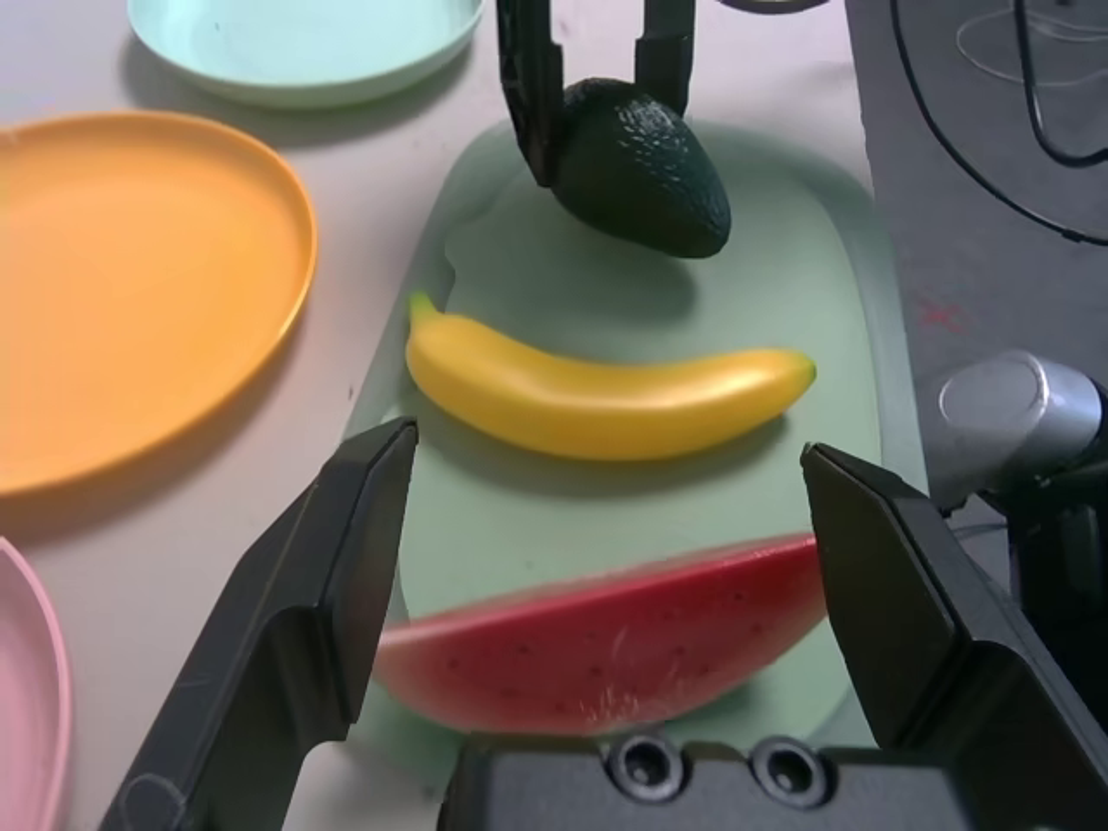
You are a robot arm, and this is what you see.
From the avocado at <636, 177> to the red watermelon wedge at <629, 648> it is 19 cm.
In camera coordinates, the avocado has a depth of 27 cm.
Edge to edge, the avocado spans 7 cm.
The image puts the red watermelon wedge at a depth of 15 cm.
